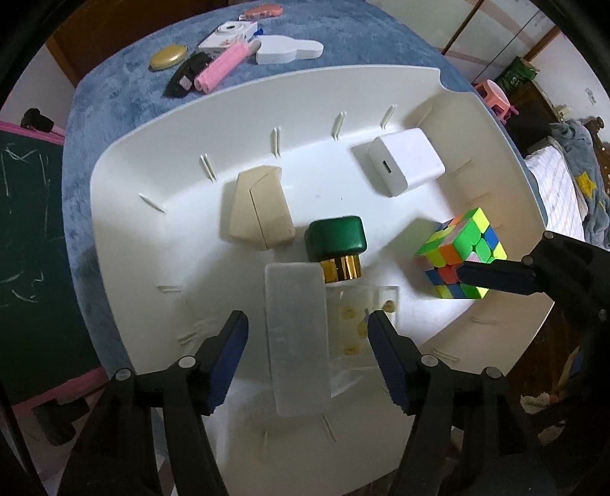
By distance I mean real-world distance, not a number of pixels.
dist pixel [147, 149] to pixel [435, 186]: 25.2 cm.
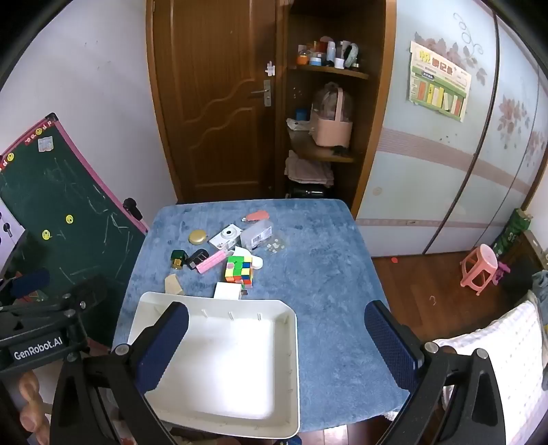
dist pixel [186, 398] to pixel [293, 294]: 32.4 cm.
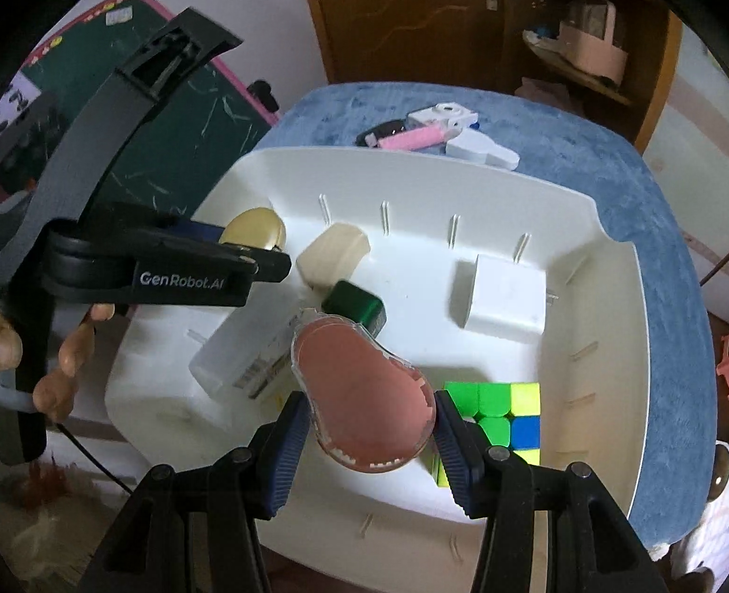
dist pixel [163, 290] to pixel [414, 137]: 31.4 cm.
